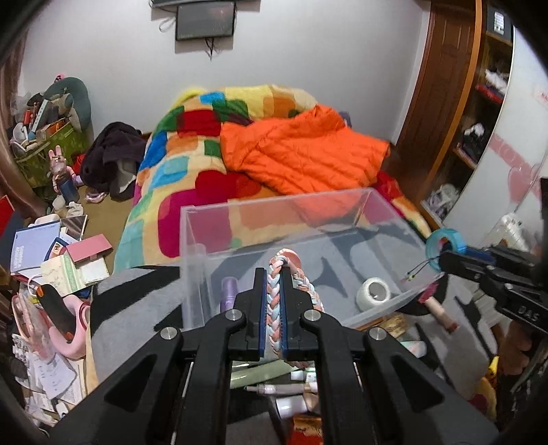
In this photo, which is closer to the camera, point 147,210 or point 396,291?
point 396,291

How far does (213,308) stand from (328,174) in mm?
411

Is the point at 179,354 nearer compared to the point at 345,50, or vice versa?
the point at 179,354

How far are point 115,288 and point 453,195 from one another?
6.075 feet

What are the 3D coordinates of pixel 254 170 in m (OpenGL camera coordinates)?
(-0.048, 0.122, -0.498)

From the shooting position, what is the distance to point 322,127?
604 mm

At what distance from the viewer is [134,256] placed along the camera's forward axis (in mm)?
347

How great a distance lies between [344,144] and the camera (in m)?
0.561

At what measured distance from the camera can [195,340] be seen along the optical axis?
0.066 meters

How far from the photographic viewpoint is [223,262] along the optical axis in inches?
10.09

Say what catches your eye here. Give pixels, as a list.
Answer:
- braided band (272,291)
- clear box (192,219)

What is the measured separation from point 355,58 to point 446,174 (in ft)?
4.049

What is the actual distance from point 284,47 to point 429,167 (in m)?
1.768

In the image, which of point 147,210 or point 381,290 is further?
point 147,210

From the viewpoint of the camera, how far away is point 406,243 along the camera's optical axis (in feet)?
0.745

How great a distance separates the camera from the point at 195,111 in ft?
2.124

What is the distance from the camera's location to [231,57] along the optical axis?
3.826ft

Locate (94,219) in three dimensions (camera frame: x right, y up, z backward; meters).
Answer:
(-0.694, 0.004, -0.590)
